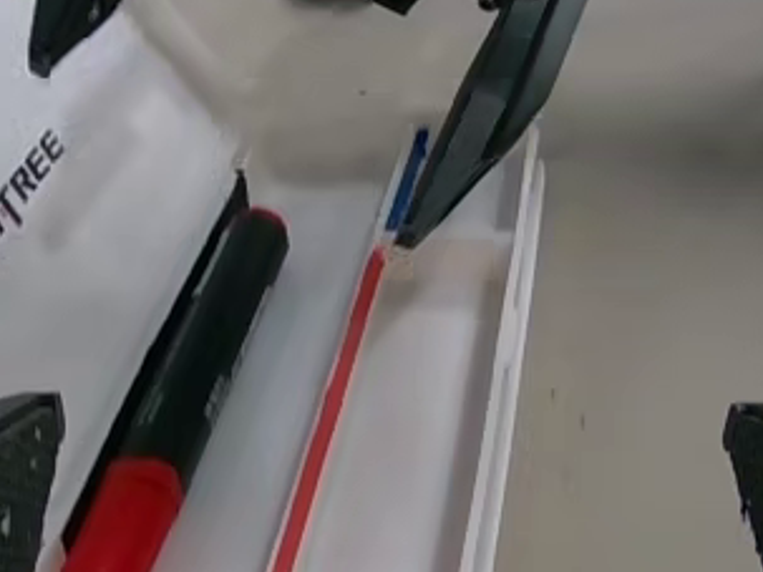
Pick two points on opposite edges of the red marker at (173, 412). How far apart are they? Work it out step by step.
Actual size: about 1.6 cm
Opposite edges: (145, 399), (211, 430)
Size in the image = sqrt((211 - 145)^2 + (430 - 399)^2) = 73 px
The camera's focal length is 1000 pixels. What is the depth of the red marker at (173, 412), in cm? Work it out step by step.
Distance = focal length * actual size / size in the image = 1000 * 1.6 / 73 = 21.9 cm
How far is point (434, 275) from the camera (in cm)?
26.2
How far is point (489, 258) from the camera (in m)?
0.254
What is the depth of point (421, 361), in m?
0.242
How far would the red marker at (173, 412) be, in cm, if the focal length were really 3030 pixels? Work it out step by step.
Distance = focal length * actual size / size in the image = 3030 * 1.6 / 73 = 66.4 cm
